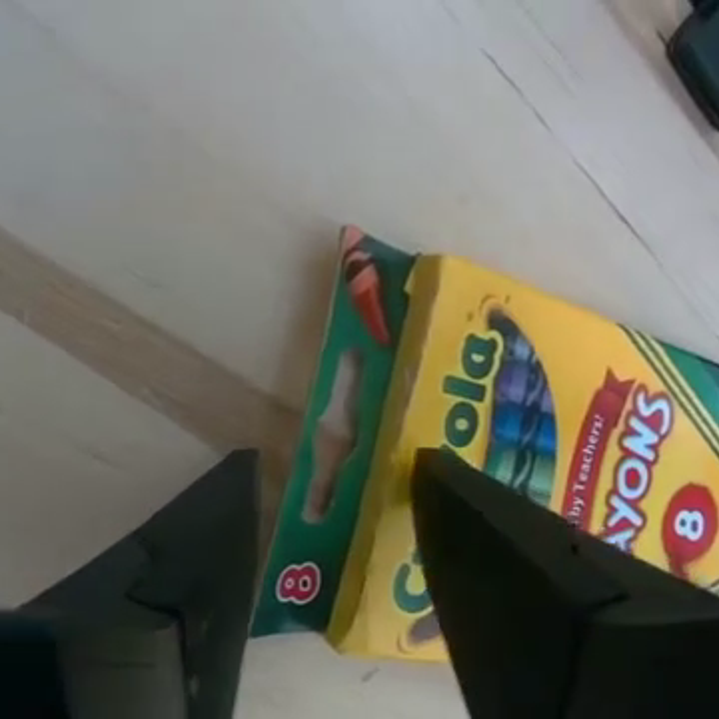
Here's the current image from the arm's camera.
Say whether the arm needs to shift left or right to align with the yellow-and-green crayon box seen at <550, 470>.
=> Right for the yellow-and-green crayon box seen at <550, 470>.
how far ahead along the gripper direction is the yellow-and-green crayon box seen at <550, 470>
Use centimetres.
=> Approximately 1 cm.
